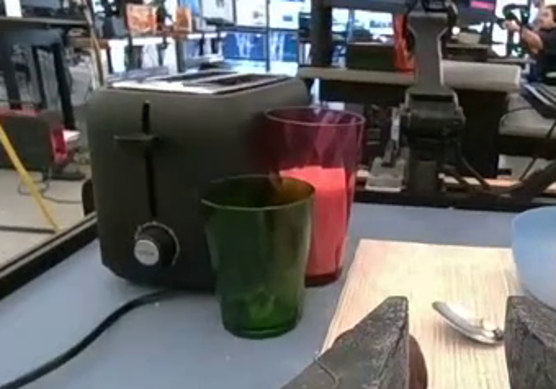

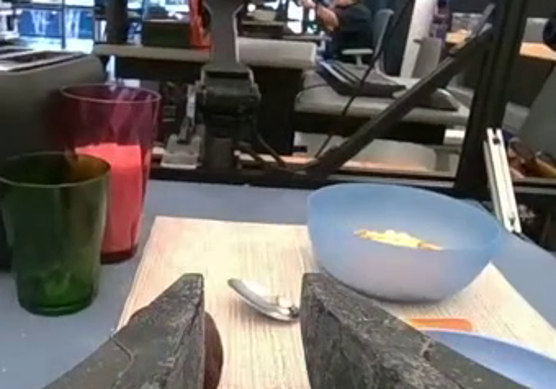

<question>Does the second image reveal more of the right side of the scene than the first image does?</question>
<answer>Yes</answer>
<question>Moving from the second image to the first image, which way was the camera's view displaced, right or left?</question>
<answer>Left</answer>
